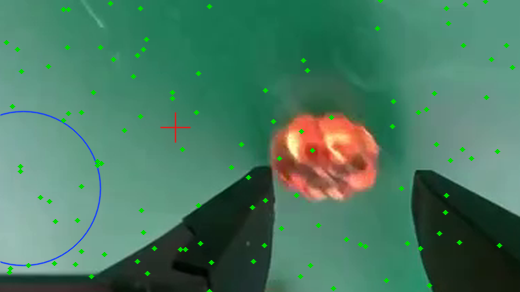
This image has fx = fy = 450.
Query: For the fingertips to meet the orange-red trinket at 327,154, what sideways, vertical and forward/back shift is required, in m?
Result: Left by 0.005 meters / up by 0.009 meters / back by 0.000 meters
